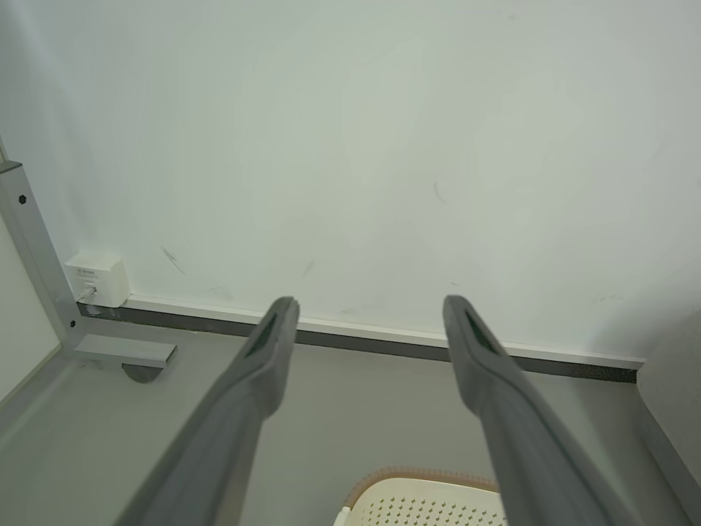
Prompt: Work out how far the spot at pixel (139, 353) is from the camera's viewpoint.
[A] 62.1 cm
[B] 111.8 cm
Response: [A]

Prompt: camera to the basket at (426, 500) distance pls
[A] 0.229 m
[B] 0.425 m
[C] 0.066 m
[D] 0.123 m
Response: [B]

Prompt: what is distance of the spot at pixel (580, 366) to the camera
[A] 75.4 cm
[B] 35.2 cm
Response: [A]

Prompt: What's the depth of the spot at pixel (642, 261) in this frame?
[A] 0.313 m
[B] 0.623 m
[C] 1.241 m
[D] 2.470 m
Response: [B]

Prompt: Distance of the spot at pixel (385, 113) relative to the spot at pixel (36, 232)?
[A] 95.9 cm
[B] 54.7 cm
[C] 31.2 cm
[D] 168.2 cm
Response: [B]

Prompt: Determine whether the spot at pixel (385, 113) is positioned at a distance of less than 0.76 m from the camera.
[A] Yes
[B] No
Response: [A]

